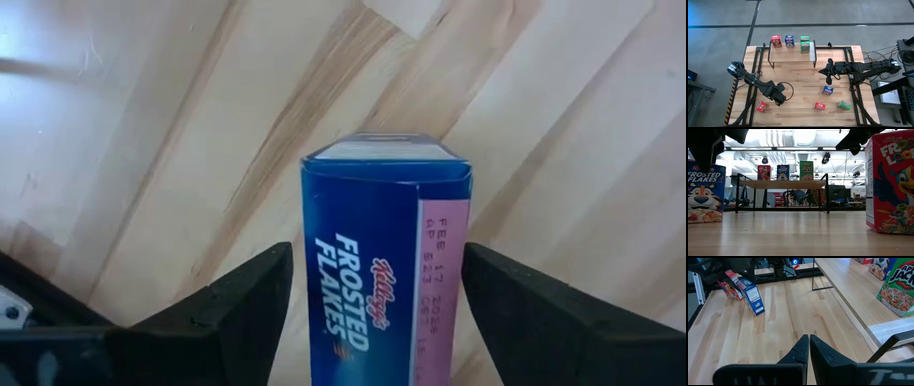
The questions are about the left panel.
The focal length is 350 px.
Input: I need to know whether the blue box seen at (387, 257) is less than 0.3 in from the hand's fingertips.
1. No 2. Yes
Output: 1
